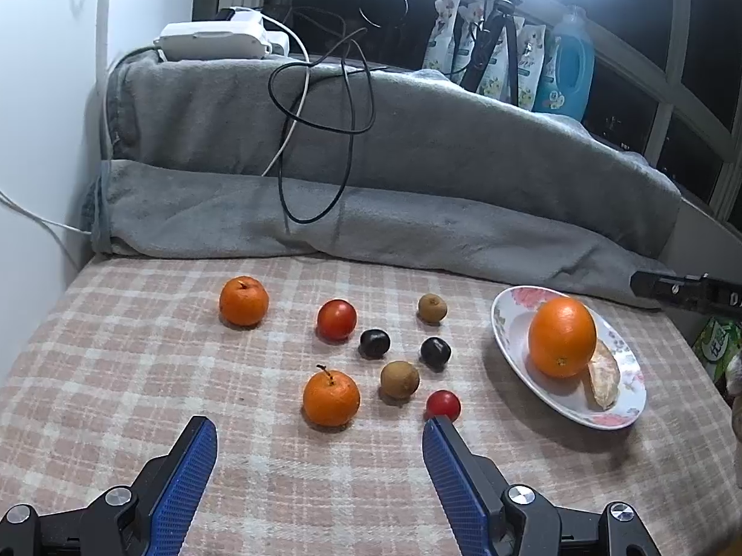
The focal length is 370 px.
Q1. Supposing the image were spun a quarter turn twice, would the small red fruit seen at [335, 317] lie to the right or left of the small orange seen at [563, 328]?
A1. right

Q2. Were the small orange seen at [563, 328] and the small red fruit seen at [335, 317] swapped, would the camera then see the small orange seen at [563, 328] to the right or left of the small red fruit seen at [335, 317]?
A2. left

